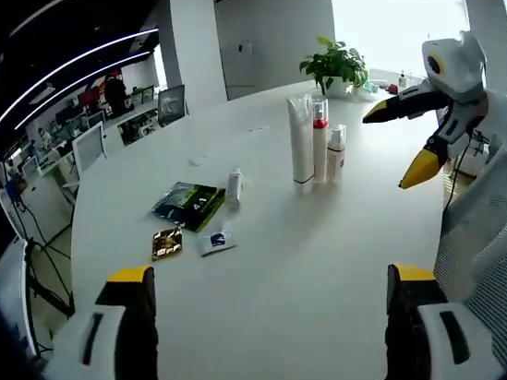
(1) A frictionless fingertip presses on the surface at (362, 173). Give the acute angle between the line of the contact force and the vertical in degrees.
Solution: About 0 deg.
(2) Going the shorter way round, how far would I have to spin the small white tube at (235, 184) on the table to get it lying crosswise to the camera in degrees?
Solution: About 87 deg.
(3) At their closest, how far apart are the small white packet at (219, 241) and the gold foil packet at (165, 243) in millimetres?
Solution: About 30 millimeters.
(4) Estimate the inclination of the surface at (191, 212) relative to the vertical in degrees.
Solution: About 88 deg.
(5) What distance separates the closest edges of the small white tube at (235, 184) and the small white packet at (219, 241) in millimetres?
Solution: About 51 millimeters.
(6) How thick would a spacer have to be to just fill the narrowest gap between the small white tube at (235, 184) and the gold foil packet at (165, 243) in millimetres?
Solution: About 95 millimeters.
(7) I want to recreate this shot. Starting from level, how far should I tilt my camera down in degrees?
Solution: About 38 deg.
